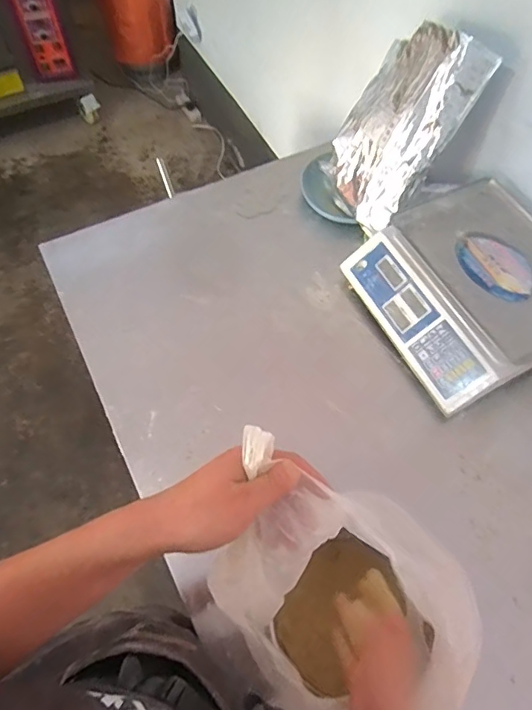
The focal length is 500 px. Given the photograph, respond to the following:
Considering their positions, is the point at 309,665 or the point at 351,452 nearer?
the point at 309,665

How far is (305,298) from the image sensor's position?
3.195 feet

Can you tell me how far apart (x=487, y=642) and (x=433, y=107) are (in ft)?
2.711

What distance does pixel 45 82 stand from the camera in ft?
6.826

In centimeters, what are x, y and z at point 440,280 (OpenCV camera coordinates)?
(31.3, -13.4, 89.6)

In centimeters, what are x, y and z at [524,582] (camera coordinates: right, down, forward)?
(37.4, 32.9, 72.2)

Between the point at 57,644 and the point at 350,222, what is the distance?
0.835 meters

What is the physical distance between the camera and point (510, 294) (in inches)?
33.53

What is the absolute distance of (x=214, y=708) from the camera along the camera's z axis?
44.6cm

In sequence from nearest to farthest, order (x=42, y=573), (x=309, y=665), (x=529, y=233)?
(x=42, y=573)
(x=309, y=665)
(x=529, y=233)

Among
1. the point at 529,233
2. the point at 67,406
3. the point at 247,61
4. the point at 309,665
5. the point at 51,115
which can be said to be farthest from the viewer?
the point at 51,115

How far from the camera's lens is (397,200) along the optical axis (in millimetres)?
913

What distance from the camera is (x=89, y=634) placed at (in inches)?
21.93

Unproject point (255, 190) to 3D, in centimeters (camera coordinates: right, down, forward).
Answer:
(-2.1, -34.7, 105.6)

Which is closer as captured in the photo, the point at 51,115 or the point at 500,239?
the point at 500,239

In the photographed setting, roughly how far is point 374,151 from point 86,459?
3.907 ft

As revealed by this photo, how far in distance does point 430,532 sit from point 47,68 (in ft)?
7.325

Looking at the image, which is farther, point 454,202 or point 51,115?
point 51,115

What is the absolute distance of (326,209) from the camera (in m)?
1.026

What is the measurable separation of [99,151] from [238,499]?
7.660 feet

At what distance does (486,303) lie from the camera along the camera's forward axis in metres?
0.868

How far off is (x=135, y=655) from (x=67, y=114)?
7.556 feet

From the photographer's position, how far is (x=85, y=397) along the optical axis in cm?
161.7
